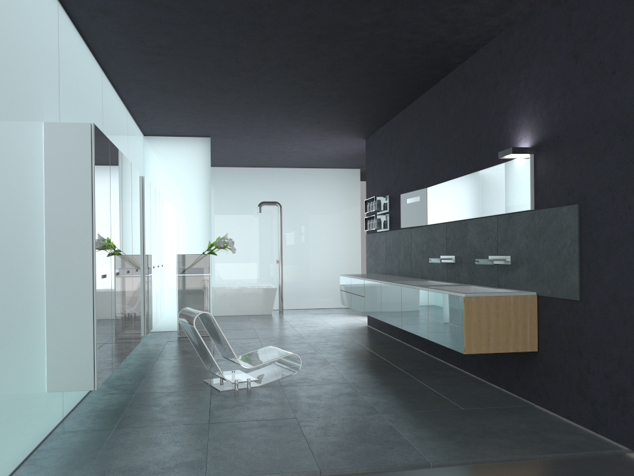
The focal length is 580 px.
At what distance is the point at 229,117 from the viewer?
387 inches

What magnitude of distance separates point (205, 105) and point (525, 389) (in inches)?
243

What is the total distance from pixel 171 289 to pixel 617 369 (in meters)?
8.49

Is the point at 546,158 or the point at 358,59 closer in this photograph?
the point at 546,158

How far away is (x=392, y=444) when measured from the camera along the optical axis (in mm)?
4418

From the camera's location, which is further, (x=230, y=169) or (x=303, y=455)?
(x=230, y=169)

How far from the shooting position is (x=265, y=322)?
12520mm

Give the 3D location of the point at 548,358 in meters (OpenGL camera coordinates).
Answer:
(2.12, -1.10, -5.30)

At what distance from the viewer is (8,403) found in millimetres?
3861

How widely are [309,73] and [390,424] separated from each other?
15.0ft

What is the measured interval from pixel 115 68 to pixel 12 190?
366 cm

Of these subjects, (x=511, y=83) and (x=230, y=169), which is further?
(x=230, y=169)

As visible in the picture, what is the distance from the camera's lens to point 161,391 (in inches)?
244

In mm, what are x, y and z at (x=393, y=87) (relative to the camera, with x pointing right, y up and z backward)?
(1070, 2102, -8190)

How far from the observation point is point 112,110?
794 centimetres

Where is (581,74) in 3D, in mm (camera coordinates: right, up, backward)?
(2185, 1342, -4843)

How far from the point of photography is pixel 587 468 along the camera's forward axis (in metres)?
3.94

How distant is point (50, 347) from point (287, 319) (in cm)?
847

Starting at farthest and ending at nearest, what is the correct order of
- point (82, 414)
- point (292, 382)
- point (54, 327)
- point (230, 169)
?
point (230, 169) > point (292, 382) > point (82, 414) > point (54, 327)

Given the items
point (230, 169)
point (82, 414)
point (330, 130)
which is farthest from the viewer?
point (230, 169)

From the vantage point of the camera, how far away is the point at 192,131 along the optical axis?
10.9 metres

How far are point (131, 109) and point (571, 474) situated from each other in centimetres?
793

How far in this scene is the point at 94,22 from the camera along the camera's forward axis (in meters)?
5.80
